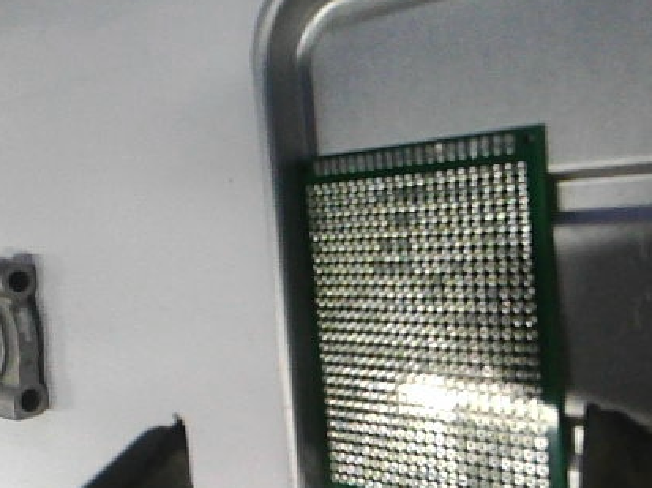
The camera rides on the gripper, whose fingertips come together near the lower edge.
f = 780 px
Hey, is the hand aimed at the circuit board at pixel [434, 270] to within about 3.4 centimetres? Return a boolean.
Answer: True
Tell me the along-axis distance from the gripper's tips to the circuit board at pixel [434, 270]. Roughly is fine. Say it as you would aloud.
Answer: Five centimetres.
